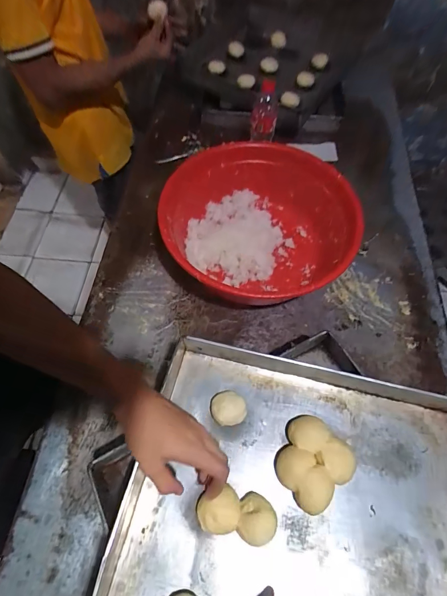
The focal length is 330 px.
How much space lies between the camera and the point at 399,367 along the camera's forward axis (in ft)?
2.361

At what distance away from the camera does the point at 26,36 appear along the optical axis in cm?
75.7

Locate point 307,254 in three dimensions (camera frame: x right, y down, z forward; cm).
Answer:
(20.9, -10.8, 82.2)

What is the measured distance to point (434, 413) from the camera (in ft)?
1.789

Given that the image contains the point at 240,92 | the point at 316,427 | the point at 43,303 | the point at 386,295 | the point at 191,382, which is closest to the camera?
the point at 43,303

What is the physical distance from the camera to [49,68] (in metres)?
0.815

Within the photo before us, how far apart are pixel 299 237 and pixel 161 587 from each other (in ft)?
2.438

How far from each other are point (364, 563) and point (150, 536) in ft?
0.960

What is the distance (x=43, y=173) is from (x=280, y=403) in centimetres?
214.3

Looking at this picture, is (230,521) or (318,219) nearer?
(230,521)

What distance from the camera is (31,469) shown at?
1.927 feet

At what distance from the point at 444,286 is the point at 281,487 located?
1705 mm

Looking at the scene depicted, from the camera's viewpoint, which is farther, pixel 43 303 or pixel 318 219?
pixel 318 219

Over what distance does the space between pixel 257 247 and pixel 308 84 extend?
0.750 meters

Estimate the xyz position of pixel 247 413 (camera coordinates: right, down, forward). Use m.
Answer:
(0.039, 0.185, 0.531)

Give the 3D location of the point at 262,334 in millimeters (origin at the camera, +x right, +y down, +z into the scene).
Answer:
(86, 80, 731)

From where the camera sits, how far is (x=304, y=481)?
0.459 m

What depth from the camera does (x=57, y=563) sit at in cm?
53.1

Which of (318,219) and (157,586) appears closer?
(157,586)

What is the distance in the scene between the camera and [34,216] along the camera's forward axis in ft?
6.781

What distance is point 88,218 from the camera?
194.5 cm

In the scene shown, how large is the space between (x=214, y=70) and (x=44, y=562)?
1372 mm

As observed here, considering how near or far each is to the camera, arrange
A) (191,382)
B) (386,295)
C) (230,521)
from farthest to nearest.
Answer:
(386,295) > (191,382) > (230,521)
